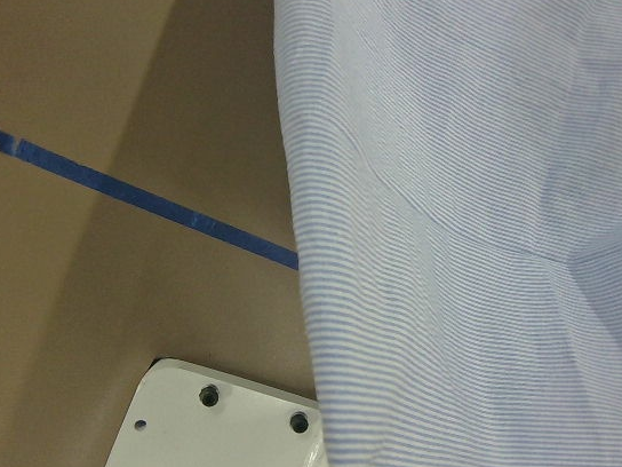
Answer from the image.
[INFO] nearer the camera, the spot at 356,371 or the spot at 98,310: The spot at 356,371
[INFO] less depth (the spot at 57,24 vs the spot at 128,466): The spot at 57,24
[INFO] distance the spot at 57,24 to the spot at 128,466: 9.9 inches
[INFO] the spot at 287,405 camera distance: 13.2 inches
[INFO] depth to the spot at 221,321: 12.6 inches
